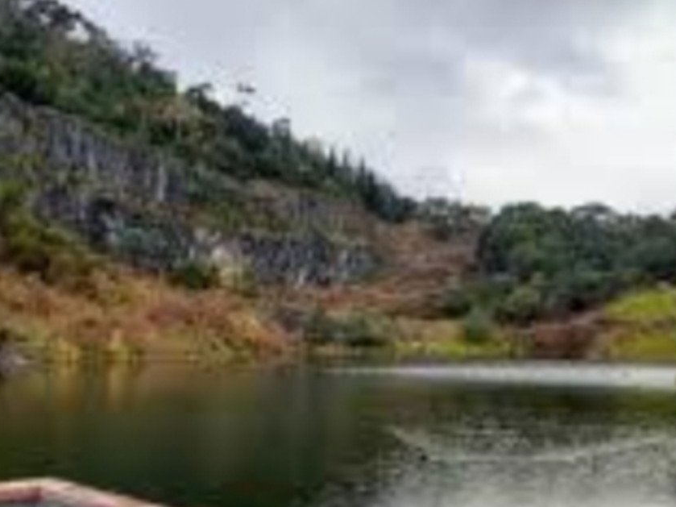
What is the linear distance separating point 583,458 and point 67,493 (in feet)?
192

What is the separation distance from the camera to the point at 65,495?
30.1 feet

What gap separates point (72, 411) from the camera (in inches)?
3007

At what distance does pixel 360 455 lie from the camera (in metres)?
63.4

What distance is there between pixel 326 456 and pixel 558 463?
8732 millimetres

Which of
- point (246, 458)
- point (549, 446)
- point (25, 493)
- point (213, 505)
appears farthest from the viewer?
point (549, 446)

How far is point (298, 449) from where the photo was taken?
64342 millimetres

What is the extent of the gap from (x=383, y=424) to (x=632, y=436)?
11077mm

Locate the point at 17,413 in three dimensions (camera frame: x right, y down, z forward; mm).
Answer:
(-13476, 6739, 73401)

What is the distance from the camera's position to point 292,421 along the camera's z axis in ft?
255

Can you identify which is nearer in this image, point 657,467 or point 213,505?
point 213,505

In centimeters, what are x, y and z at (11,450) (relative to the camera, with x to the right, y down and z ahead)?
(-1071, 645, 5730)

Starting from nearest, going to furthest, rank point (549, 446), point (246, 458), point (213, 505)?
point (213, 505) < point (246, 458) < point (549, 446)

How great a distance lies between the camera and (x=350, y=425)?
7751 cm

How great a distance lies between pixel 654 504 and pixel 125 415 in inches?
1155

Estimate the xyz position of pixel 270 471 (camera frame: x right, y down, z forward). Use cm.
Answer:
(-218, 699, 5629)

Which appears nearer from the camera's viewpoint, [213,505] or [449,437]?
[213,505]

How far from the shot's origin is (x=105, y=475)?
51974 mm

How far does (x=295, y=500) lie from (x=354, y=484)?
4939mm

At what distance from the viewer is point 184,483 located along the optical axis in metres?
51.6

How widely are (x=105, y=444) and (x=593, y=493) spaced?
57.1 feet

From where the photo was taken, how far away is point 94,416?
243ft
